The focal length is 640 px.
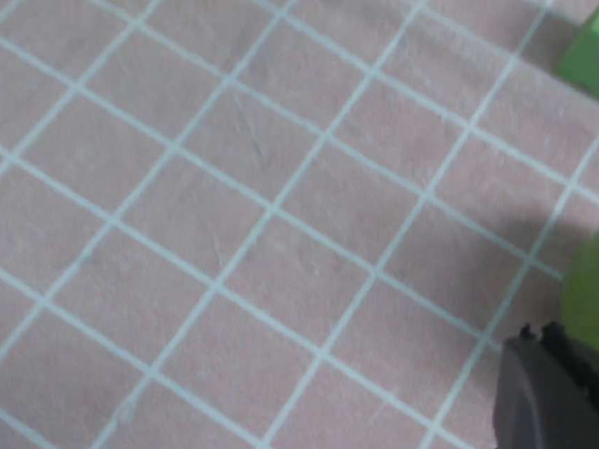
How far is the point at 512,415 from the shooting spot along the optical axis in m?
0.093

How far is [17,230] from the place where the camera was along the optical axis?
242 millimetres

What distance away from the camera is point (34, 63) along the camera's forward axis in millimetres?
266

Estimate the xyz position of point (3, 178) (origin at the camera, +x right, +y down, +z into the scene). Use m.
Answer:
(-0.115, -0.018, 0.248)

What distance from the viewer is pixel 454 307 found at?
0.815 ft

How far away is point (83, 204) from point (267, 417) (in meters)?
0.108

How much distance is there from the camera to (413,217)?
259 mm

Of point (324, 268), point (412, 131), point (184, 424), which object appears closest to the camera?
point (184, 424)

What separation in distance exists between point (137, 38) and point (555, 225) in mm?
193

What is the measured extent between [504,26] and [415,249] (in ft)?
0.392

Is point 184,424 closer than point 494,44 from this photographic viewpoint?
Yes

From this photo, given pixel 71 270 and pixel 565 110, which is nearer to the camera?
pixel 71 270

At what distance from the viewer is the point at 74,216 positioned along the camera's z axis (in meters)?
0.246

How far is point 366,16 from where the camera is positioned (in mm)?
291

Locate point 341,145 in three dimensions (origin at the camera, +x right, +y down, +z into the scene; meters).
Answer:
(0.017, -0.033, 0.267)

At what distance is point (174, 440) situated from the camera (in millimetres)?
222

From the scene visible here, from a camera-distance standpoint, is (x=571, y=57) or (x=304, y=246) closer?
(x=304, y=246)

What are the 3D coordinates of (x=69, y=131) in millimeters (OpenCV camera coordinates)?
(-93, -38, 258)

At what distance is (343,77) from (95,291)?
13.7cm

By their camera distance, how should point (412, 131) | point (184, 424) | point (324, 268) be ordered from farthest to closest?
1. point (412, 131)
2. point (324, 268)
3. point (184, 424)

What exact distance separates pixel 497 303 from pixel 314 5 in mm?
153

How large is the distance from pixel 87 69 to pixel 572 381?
23.4 cm

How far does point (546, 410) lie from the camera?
0.286 feet
